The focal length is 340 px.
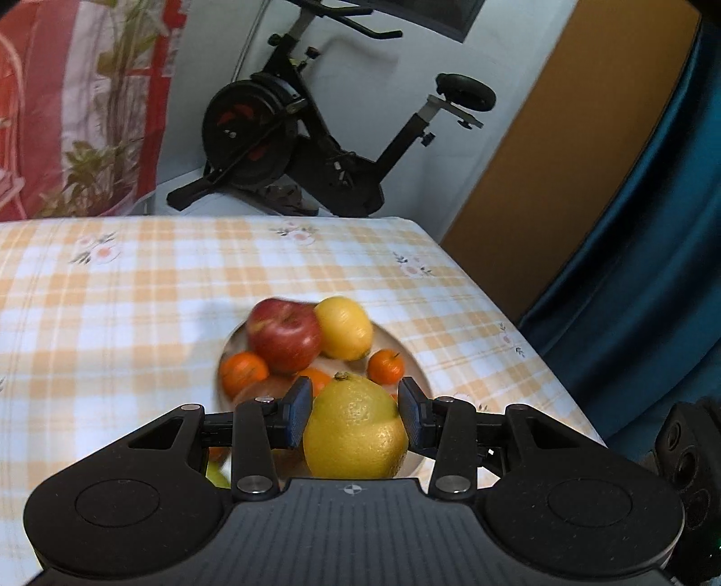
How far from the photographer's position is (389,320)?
0.402 meters

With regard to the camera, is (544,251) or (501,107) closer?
(544,251)

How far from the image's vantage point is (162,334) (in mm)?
274

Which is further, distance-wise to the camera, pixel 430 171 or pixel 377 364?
pixel 430 171

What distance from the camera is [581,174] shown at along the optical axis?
2.030 ft

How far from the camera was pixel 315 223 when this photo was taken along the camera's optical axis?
1.669 ft

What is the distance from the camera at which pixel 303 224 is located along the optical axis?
49.3cm

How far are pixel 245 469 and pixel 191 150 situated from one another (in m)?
1.621

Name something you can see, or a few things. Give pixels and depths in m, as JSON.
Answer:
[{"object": "exercise bike", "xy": [293, 135], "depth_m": 1.122}, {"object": "beige plate", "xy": [388, 336], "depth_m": 0.343}, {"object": "large yellow citrus", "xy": [356, 428], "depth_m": 0.129}, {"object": "lemon", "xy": [345, 327], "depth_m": 0.297}, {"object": "red apple", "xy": [284, 334], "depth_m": 0.257}, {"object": "checked tablecloth", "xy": [135, 293], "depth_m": 0.291}]

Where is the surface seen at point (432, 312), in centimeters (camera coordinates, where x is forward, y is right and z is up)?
(44.4, 10.7, -0.8)

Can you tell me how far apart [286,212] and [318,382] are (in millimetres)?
1260

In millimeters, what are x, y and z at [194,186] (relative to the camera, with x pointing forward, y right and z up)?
(1276, -683, 518)

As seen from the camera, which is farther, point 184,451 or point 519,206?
point 519,206

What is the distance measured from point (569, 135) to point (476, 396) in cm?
65.5

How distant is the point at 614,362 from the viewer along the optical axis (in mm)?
499

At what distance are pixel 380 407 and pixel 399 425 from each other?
1.1 cm

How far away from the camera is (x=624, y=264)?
0.503m

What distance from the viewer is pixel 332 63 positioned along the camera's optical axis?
3.792 ft
